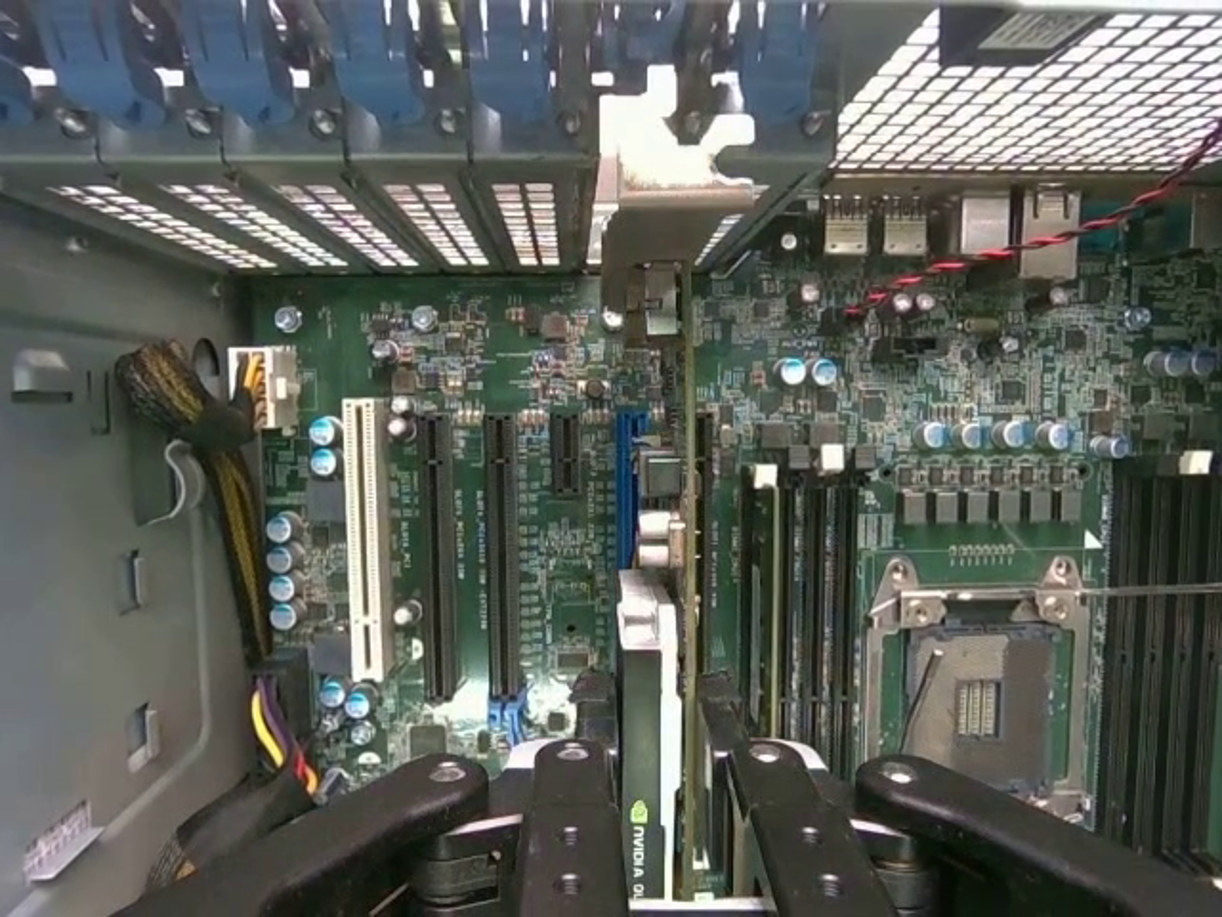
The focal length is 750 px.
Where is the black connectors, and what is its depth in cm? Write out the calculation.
Pixel: (501, 554)
Opposite edges: (498, 413), (507, 701)
Apparent span = √((507 − 498)² + (701 − 413)²) = 288 px
Real span ≈ 9.1 cm
Depth = focal length × real span / apparent span = 750 × 9.1 / 288 = 23.7 cm
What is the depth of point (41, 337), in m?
0.15
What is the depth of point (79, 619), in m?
0.16
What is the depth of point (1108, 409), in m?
0.24
